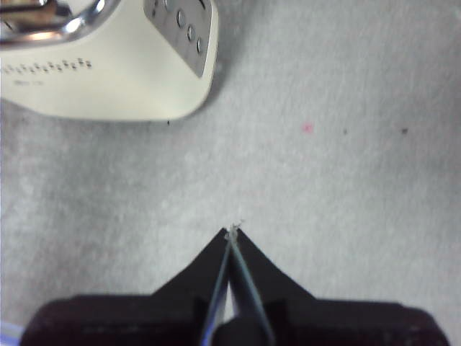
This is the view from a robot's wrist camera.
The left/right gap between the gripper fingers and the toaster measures 10.8 centimeters to the left.
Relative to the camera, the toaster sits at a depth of 23.0 centimeters.
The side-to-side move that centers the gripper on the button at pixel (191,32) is 3.9 centimeters to the left.
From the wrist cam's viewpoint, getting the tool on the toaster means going up.
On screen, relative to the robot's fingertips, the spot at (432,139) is higher.
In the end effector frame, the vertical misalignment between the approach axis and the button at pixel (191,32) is 8.3 centimeters up.
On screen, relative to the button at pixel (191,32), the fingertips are lower.
